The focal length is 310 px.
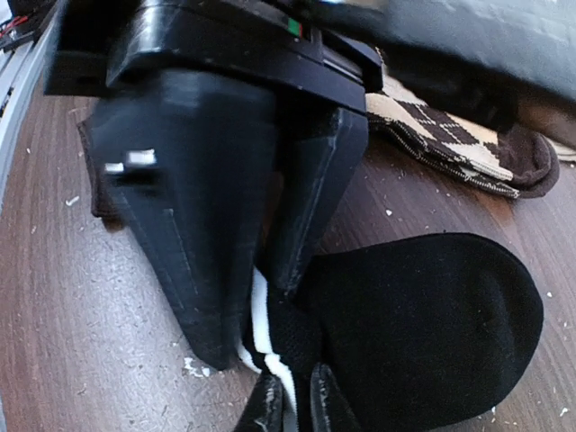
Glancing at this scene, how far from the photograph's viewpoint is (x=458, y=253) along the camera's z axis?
12.3 cm

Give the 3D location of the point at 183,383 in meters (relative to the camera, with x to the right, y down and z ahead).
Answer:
(-0.039, 0.061, 0.093)

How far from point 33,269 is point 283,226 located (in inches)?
4.73

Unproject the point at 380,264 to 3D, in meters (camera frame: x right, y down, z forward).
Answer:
(0.036, 0.020, 0.120)

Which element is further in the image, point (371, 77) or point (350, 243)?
point (350, 243)

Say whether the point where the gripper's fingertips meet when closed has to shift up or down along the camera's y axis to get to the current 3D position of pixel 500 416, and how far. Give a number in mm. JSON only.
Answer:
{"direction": "down", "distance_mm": 35}

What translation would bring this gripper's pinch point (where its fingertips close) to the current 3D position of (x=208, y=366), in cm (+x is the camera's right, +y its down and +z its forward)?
(-3.2, 0.0, 0.5)

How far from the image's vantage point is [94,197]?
119 mm

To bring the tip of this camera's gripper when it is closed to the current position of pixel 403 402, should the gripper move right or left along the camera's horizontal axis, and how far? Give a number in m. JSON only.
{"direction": "right", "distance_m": 0.039}

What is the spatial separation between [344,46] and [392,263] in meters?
0.085

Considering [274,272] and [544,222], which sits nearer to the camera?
[274,272]

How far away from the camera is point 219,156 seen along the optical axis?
53 mm

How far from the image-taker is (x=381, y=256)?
0.122m

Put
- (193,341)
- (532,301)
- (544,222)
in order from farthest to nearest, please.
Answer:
(544,222) → (532,301) → (193,341)

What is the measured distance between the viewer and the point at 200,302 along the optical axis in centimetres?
7.0

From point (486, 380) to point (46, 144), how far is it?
258 millimetres

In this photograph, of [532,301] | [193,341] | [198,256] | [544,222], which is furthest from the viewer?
[544,222]

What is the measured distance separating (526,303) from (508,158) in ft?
0.295

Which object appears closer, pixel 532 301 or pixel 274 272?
pixel 274 272

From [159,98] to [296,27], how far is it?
3.6 centimetres

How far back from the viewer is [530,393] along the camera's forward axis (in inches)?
3.81

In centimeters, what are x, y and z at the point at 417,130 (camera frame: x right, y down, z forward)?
(7.0, -4.7, 15.6)

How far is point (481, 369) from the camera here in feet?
0.319

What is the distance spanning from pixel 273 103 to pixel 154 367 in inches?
3.86

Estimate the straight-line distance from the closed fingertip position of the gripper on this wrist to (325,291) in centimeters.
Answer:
3.4

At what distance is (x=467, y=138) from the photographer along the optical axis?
164mm

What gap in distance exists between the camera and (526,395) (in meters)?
0.096
